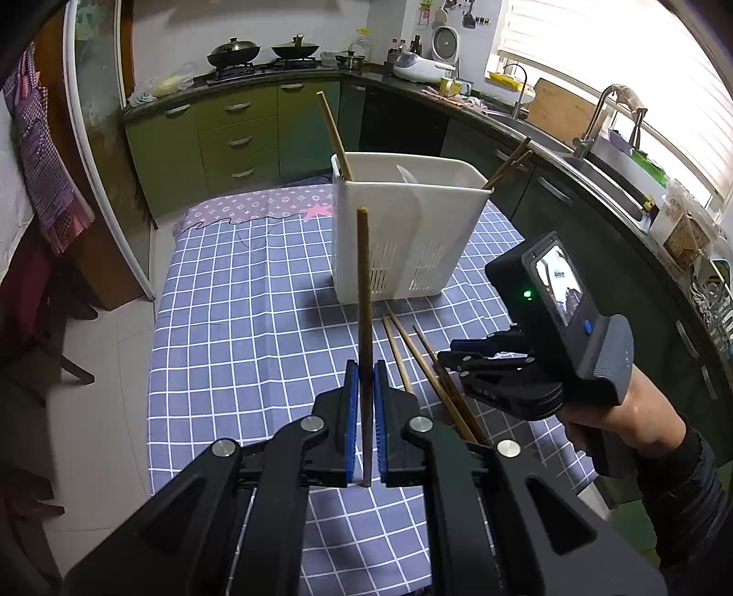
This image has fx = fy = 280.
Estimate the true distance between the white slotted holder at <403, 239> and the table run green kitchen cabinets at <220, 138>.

154.3 cm.

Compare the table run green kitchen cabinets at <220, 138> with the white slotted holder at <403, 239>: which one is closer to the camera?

The white slotted holder.

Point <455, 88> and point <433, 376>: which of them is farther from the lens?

Point <455, 88>.

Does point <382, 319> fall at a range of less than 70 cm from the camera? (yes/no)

Yes.

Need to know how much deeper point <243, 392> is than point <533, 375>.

8.5 cm.

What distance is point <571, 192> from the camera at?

61.4 cm.

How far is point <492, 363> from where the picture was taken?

20.4 cm.

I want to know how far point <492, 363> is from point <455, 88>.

119.9 cm.

